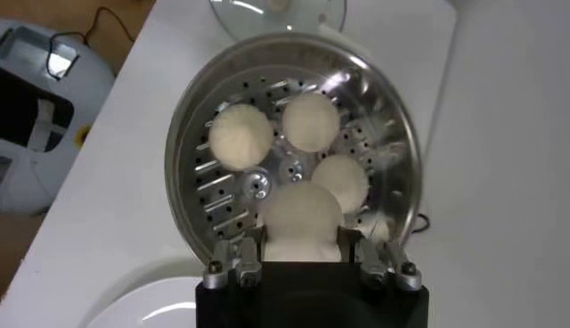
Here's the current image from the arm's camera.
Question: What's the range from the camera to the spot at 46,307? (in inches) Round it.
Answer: Around 16 in.

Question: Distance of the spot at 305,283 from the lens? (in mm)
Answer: Around 149 mm.

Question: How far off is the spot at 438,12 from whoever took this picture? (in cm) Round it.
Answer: Around 68 cm.

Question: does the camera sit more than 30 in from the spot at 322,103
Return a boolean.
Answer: False

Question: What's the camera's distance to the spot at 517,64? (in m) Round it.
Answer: Around 0.50 m.

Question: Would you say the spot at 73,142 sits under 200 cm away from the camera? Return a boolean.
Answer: True

